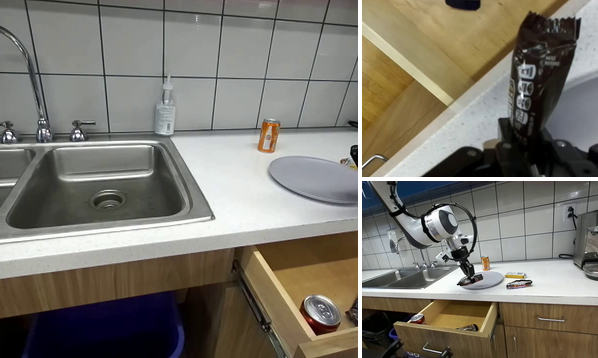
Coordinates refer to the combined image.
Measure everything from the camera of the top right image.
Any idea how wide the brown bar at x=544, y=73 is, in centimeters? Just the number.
2.6

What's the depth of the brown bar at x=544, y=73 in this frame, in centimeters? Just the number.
11.5

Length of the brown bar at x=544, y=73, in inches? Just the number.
2.6

